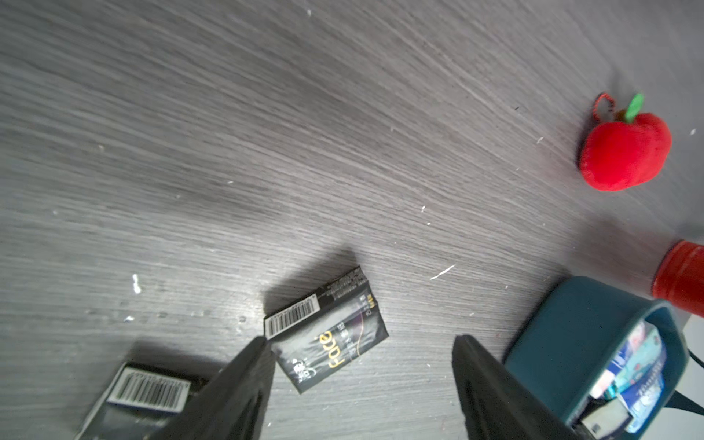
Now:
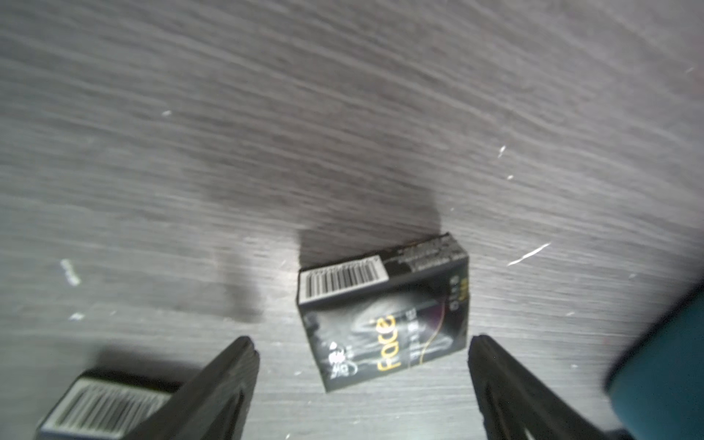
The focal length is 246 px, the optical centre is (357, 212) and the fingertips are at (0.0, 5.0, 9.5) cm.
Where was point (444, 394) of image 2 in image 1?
[390, 380]
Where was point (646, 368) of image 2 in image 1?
[524, 356]
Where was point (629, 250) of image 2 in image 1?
[502, 270]
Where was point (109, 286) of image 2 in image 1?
[161, 294]
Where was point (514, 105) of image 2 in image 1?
[429, 184]
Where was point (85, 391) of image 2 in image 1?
[132, 376]
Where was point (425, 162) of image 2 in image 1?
[379, 214]
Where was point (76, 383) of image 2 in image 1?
[124, 370]
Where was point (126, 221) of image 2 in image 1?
[187, 248]
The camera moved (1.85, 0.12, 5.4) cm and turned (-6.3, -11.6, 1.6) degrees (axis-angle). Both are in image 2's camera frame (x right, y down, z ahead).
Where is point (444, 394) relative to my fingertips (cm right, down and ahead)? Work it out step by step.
Same point in image 1: (390, 380)
Lens distortion: small
Without the rotation = (390, 380) rotated by (6.3, 11.6, -1.6) degrees = (443, 348)
Disparity in y = 348 − 394 = -46 px
Pixels from centre = 348 − 212 = 136 px
Depth = (focal length × move down − pixels from centre × move ahead) ÷ disparity = (246 × 0.12 − 136 × 5.4) ÷ (-46) = (29.52 − 734.4) ÷ (-46) = -704.88 ÷ (-46) = 15.3 cm
Right of the camera ≈ 5.4 cm
Down from the camera ≈ 10.6 cm
From the fingertips = (right, down, depth) − fingertips = (5.4, 10.6, 15.3) − (0.0, 5.0, 9.5) = (5.4, 5.6, 5.8) cm
Would the fingertips close on that exact spot? no
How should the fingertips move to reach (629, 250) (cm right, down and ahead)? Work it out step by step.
Same point in image 1: (502, 270)
Lens distortion: small
Without the rotation = (502, 270) rotated by (6.3, 11.6, -1.6) degrees = (577, 244)
Disparity in x = 577 − 629 = -52 px
Pixels from centre = 577 − 357 = 220 px
Depth = (focal length × move right − pixels from centre × move ahead) ÷ disparity = (246 × 1.85 − 220 × 5.4) ÷ (-52) = (455.1 − 1188) ÷ (-52) = -732.9 ÷ (-52) = 14.1 cm
Right of the camera ≈ 15.6 cm
Down from the camera ≈ 2.0 cm
From the fingertips = (right, down, depth) − fingertips = (15.6, 2.0, 14.1) − (0.0, 5.0, 9.5) = (15.6, -3.0, 4.6) cm
Would the fingertips close on that exact spot? no
